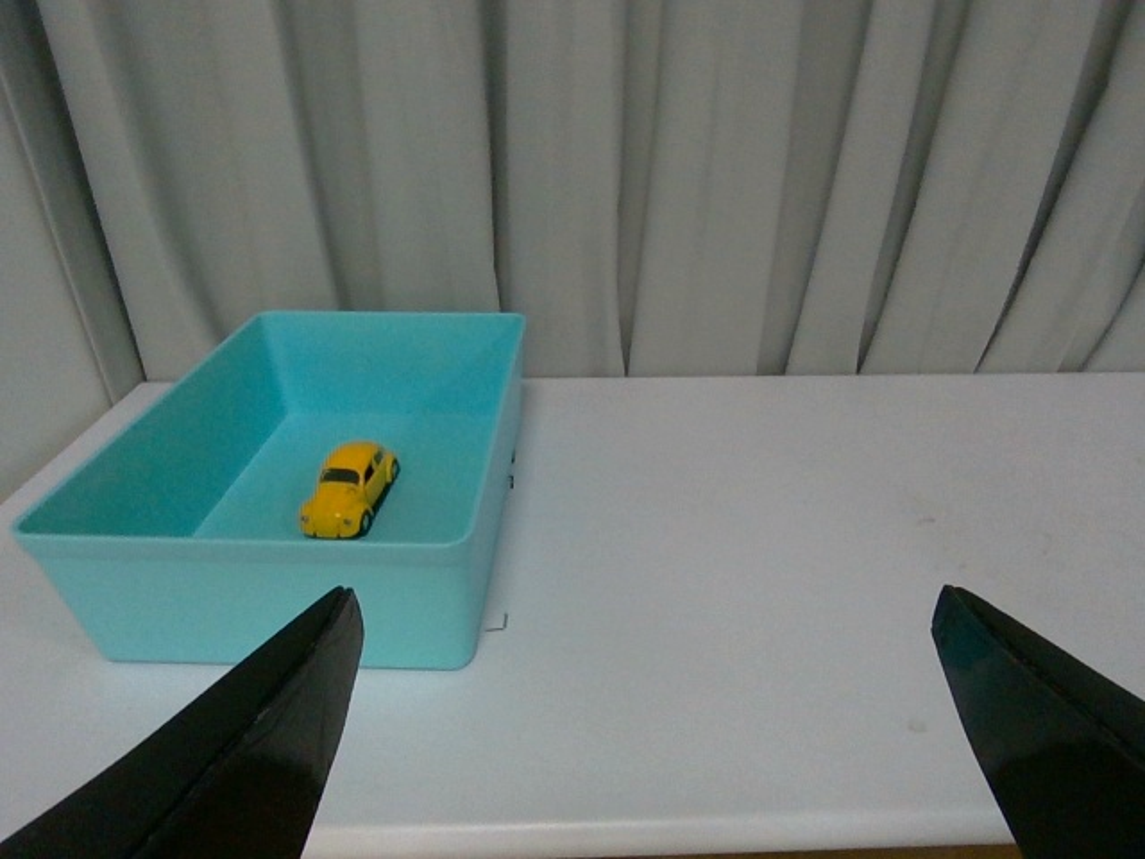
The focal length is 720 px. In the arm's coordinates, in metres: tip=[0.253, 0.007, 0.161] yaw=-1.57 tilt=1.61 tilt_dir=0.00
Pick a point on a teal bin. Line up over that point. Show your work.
Teal bin: at (129, 519)
Where the gripper would land: below the image
Error right in the image ≈ -0.279 m
Error up in the image ≈ 0.290 m
Image right, in the arm's axes = (cos(yaw), sin(yaw)) = (cos(-1.57), sin(-1.57)) = (0.001, -1.000)
Image up, in the arm's axes = (-sin(yaw), cos(yaw)) = (1.000, 0.001)
Move = error right × image right + error up × image up = -0.279 × (0.001, -1.000) + 0.290 × (1.000, 0.001) = (0.290, 0.279) m
Goal = tip + move = (0.253, 0.007) + (0.290, 0.279) = (0.543, 0.286) m
Distance to move = √(0.290² + 0.279²) = 0.402 m
Lined up to begin with (within 0.02 m)? 0.402 ≥ 0.02, so no
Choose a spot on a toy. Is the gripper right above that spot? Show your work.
Toy: at (360, 473)
Where the gripper would land: below the image
Error right in the image ≈ -0.150 m
Error up in the image ≈ 0.352 m
Image right, in the arm's axes = (cos(yaw), sin(yaw)) = (cos(-1.57), sin(-1.57)) = (0.001, -1.000)
Image up, in the arm's axes = (-sin(yaw), cos(yaw)) = (1.000, 0.001)
Move = error right × image right + error up × image up = -0.150 × (0.001, -1.000) + 0.352 × (1.000, 0.001) = (0.352, 0.150) m
Goal = tip + move = (0.253, 0.007) + (0.352, 0.150) = (0.605, 0.157) m
Distance to move = √(0.352² + 0.150²) = 0.383 m
Lined up (within 0.02 m)? 0.383 ≥ 0.02, so no
